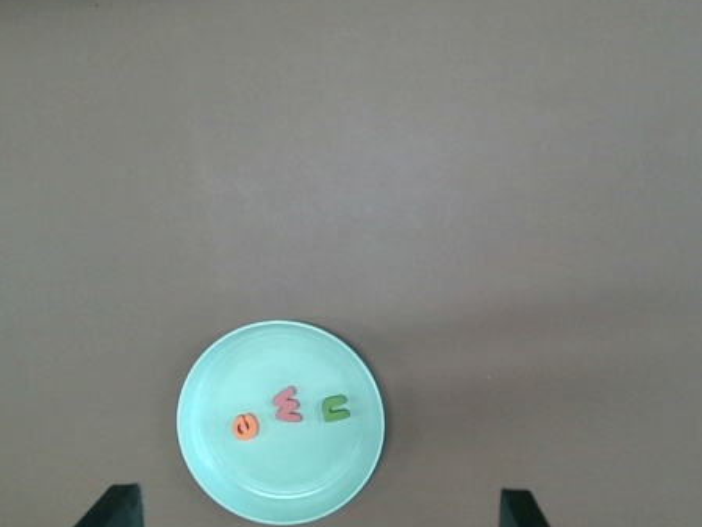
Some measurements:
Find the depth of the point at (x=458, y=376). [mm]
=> 581
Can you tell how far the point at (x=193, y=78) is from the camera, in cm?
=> 59.1
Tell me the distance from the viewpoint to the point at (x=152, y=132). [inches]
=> 23.5
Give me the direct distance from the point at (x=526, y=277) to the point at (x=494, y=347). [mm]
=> 74
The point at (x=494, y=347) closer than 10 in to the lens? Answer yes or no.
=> no
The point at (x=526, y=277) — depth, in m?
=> 0.574
